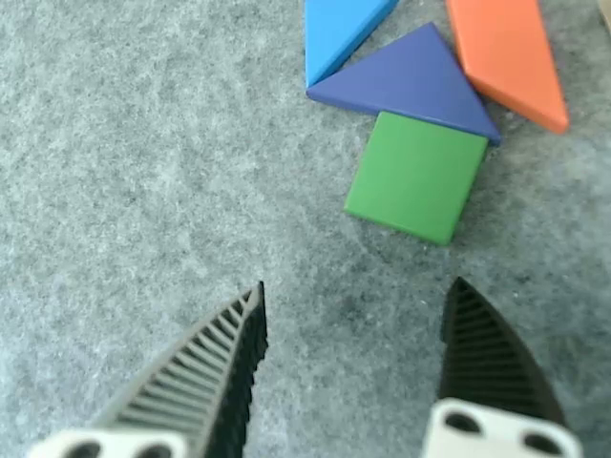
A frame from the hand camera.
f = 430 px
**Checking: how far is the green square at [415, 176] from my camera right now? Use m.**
0.123 metres.

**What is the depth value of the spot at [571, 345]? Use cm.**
11.8 centimetres.

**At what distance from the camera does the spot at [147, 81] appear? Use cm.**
16.8 centimetres.

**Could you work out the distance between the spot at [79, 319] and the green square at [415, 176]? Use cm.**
12.6 centimetres.

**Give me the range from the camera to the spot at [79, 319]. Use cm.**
15.6 centimetres.

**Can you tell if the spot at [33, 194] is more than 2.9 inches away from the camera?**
Yes.

